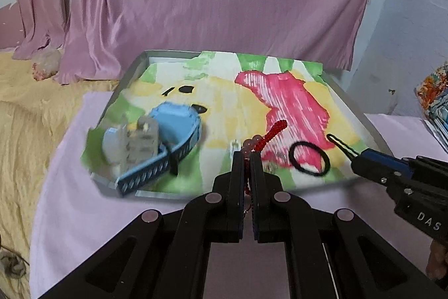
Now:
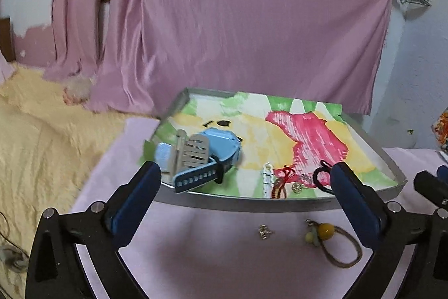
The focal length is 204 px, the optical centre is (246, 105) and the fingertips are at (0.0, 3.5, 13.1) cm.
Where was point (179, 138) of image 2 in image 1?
[122, 127]
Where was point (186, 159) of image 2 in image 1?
[130, 152]
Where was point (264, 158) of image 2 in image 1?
[231, 131]
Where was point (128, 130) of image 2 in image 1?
[85, 107]
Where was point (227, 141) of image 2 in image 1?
[184, 119]
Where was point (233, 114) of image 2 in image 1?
[198, 77]
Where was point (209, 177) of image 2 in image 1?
[159, 171]
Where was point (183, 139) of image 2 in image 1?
[124, 129]
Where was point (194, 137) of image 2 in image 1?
[143, 119]
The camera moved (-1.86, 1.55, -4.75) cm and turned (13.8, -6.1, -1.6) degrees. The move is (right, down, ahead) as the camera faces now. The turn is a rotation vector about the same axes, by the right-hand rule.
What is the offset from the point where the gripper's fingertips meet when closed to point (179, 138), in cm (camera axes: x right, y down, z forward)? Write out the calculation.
In image 1: (122, 127)
Lens distortion: too large to triangulate
Depth ≈ 18.5 cm
Right of the camera ≈ -6.3 cm
Down from the camera ≈ 3.1 cm
From the fingertips = (right, down, depth) − fingertips = (-6.3, 3.1, 18.5) − (0.0, 3.5, 13.1) = (-6.3, -0.4, 5.4) cm
Would closing now pinch that exact spot? no
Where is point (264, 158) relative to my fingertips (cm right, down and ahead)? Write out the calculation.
In image 1: (231, 131)
Lens distortion: small
With the camera's turn undone = (231, 131) rotated by (-13.8, 6.1, 1.6) degrees = (251, 183)
Disparity in y = 183 − 158 = 25 px
Pixels from centre = 183 − 105 = 78 px
Depth = (focal length × move down − pixels from centre × move ahead) ÷ disparity = (204 × 1.55 − 78 × (-4.75)) ÷ 25 = (316.2 − (-370.5)) ÷ 25 = 686.7 ÷ 25 = 27.5 cm
Right of the camera ≈ 2.4 cm
Down from the camera ≈ 7.3 cm
From the fingertips = (right, down, depth) − fingertips = (2.4, 7.3, 27.5) − (0.0, 3.5, 13.1) = (2.4, 3.8, 14.4) cm
Would closing now pinch that exact spot? no
